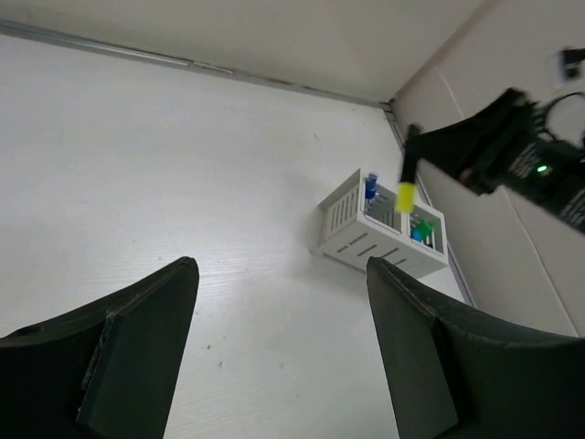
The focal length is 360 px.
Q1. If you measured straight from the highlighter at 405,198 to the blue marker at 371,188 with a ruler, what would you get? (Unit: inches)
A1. About 6.3 inches

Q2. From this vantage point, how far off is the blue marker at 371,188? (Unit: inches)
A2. About 22.2 inches

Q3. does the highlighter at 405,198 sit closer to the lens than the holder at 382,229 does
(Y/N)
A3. Y

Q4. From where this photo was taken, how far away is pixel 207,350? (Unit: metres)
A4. About 0.462 metres

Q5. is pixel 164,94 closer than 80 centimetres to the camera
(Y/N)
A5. Y

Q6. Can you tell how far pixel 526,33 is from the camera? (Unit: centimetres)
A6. About 70.2 centimetres

